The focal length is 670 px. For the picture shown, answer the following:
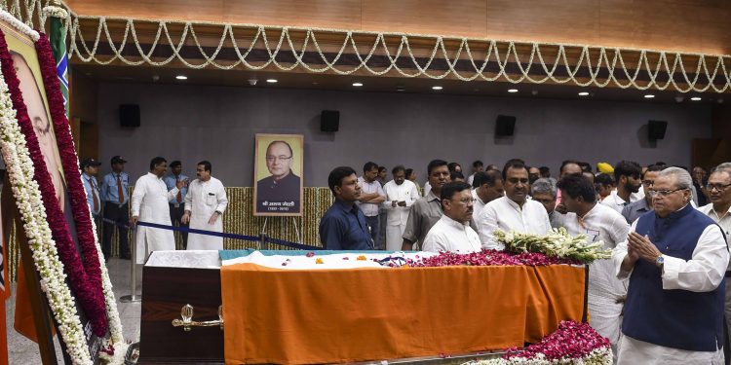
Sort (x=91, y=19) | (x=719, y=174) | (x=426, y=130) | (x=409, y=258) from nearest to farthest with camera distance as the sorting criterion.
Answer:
1. (x=409, y=258)
2. (x=719, y=174)
3. (x=91, y=19)
4. (x=426, y=130)

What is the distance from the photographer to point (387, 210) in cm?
1102

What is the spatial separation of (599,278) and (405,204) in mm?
6103

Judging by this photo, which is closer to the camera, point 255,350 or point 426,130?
point 255,350

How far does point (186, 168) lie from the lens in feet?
39.0

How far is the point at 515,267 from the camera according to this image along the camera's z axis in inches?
139

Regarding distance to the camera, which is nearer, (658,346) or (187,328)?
(187,328)

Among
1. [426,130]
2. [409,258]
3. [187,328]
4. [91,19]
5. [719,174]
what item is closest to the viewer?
[187,328]

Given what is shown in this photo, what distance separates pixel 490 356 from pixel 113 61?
24.6 ft

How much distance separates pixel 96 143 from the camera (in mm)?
11422

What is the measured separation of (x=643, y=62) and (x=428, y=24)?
3497 millimetres

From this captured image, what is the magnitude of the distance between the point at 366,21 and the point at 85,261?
806 centimetres

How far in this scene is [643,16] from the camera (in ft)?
37.4

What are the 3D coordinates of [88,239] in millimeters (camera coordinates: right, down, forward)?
(-1296, 269, 3119)

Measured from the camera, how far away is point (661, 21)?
11.5m

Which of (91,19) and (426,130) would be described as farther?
(426,130)

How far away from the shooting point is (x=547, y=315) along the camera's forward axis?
3.62 m

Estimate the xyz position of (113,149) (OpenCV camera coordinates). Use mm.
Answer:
(-4397, -578, 11648)

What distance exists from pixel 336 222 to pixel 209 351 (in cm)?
165

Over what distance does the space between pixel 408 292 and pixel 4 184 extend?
1.83m

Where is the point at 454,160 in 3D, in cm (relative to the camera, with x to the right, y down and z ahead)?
(171, -43, 1283)

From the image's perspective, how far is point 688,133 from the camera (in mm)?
14141

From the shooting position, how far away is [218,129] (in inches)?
472
